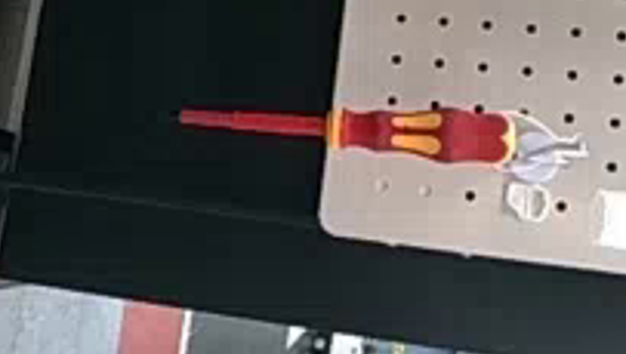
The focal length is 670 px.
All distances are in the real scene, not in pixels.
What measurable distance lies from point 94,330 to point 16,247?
2.04 meters

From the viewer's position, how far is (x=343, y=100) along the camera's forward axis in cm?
46.3

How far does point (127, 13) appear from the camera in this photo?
528mm

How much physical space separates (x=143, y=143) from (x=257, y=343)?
3257 millimetres

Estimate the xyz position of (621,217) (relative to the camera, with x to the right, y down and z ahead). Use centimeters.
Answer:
(15.6, 2.0, 34.3)

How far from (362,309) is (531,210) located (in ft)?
0.45

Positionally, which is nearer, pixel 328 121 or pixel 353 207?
pixel 328 121

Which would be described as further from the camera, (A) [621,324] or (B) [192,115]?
(A) [621,324]

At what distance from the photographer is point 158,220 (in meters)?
0.52

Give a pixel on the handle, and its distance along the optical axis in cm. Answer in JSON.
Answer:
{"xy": [442, 136], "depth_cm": 35.5}

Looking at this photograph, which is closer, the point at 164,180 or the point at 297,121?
the point at 297,121

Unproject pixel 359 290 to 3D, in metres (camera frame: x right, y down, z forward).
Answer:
(0.033, 0.081, 0.486)

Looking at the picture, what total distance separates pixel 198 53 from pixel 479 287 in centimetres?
27.0

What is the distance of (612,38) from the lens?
1.445ft

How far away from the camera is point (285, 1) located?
0.50m

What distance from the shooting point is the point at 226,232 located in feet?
1.66

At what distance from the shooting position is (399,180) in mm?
454

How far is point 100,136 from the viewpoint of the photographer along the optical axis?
529mm
